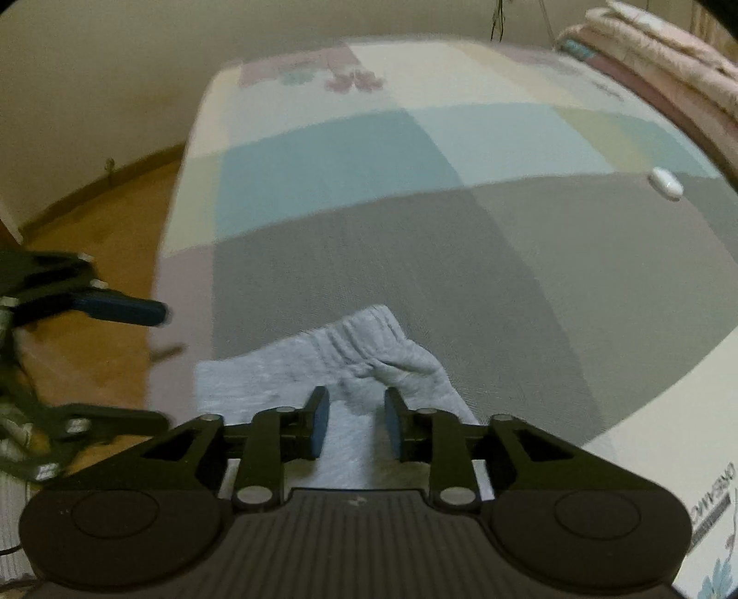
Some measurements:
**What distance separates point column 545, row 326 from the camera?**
21.1 cm.

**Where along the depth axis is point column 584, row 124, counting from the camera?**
37.8 cm.

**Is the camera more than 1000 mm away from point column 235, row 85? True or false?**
False.

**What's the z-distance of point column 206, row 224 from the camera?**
29.5 cm.

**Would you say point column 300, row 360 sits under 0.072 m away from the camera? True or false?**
False.

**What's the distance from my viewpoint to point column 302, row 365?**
16.4 cm.

